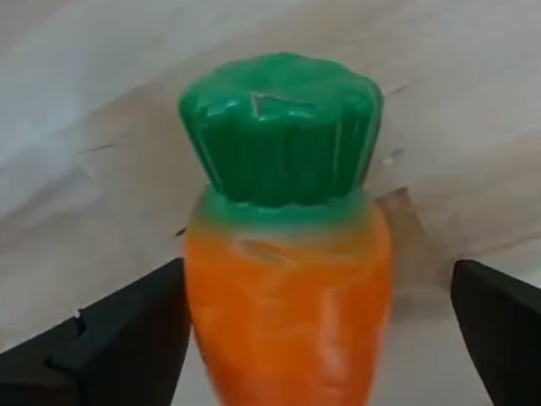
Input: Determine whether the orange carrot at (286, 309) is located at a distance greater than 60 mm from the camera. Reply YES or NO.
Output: YES
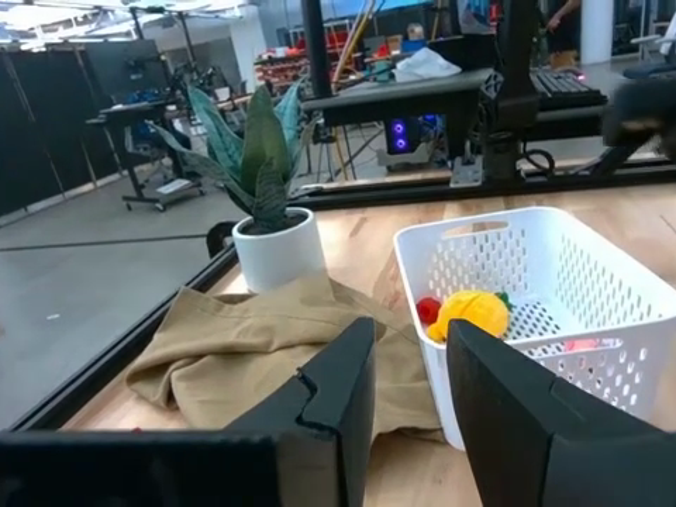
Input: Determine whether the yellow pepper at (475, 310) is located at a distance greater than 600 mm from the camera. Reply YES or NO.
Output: NO
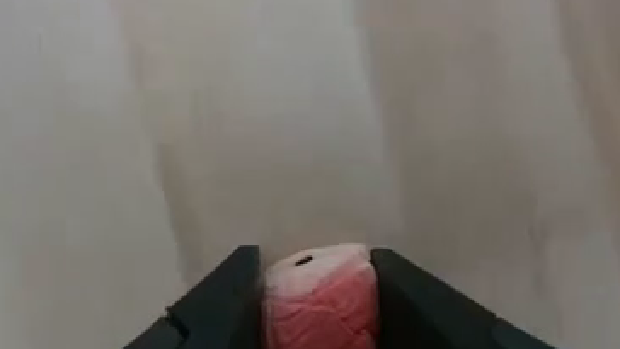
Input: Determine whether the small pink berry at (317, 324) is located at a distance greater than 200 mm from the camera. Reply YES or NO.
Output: NO
